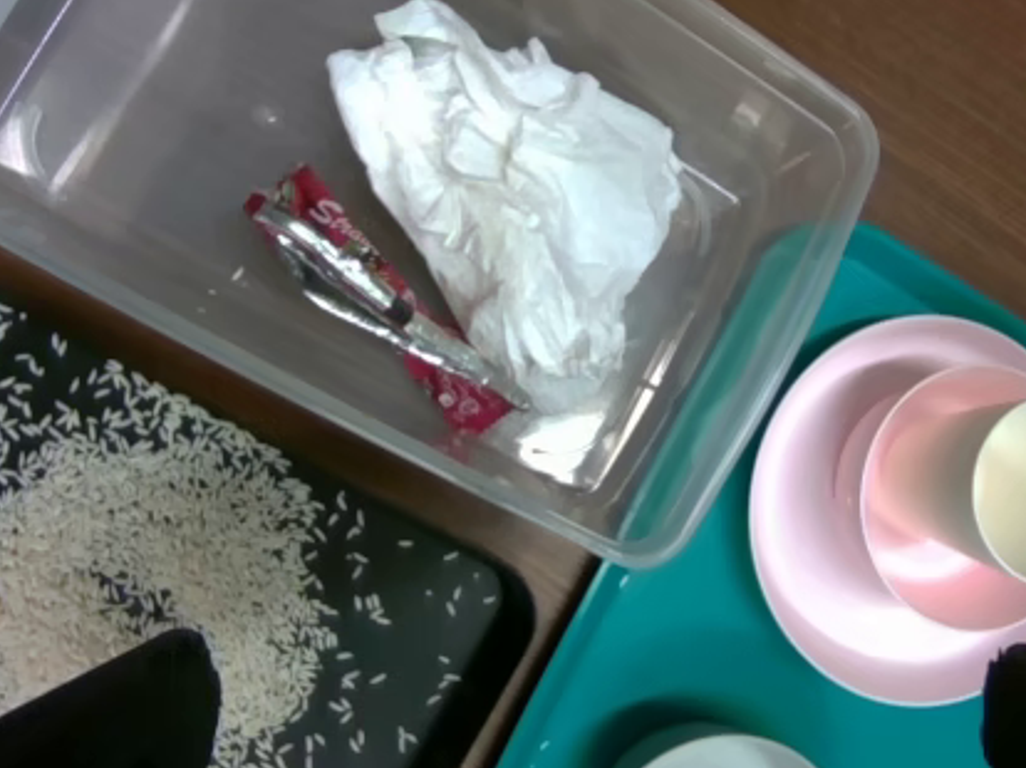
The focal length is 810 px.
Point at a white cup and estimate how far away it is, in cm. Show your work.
Location: (1012, 484)
Edges: (1011, 405), (1011, 573)
Span in the image = 573 − 405 = 168 px
True span ≈ 6.6 cm
Distance from the camera = focal length × true span ÷ span in the image = 810 × 6.6 ÷ 168 = 31.8 cm
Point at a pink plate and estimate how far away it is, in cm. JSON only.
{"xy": [903, 660], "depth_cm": 39.4}
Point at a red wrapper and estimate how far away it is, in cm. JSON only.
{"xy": [472, 405], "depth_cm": 34.3}
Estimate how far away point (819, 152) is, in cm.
31.7
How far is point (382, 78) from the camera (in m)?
0.314
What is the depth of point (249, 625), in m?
0.340
